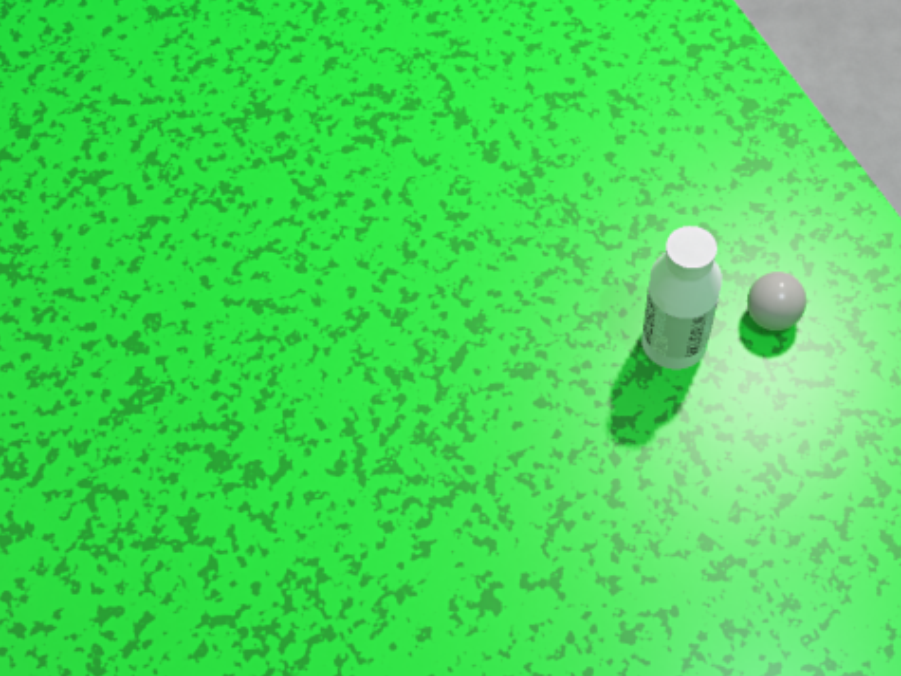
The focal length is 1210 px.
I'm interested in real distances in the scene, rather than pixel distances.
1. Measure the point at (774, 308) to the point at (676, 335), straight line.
7 centimeters.
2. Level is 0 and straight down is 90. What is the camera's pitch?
59°.
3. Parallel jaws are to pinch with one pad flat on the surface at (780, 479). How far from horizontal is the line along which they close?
90°.
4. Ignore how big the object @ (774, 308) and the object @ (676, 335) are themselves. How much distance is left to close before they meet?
3 centimeters.
